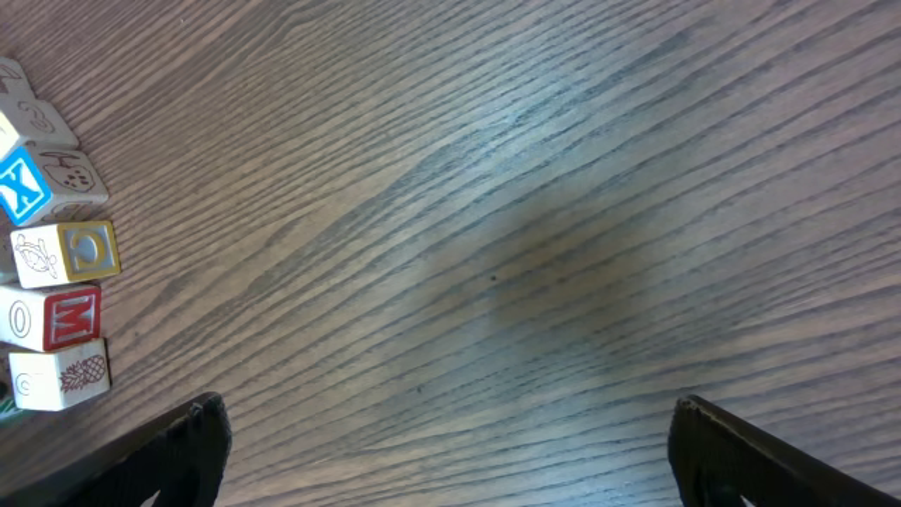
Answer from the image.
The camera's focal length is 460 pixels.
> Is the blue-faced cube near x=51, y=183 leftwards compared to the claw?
Yes
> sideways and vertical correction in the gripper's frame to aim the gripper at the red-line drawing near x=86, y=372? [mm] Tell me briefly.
You'd move 197 millimeters to the left and 91 millimeters down.
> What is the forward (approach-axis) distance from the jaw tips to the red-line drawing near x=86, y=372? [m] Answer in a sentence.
The gripper's remaining advance to be level with the red-line drawing near x=86, y=372 is 0.124 meters.
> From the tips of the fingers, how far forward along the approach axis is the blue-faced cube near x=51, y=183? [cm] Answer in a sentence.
The approach-axis offset between the TCP and the blue-faced cube near x=51, y=183 is 14.1 centimeters.
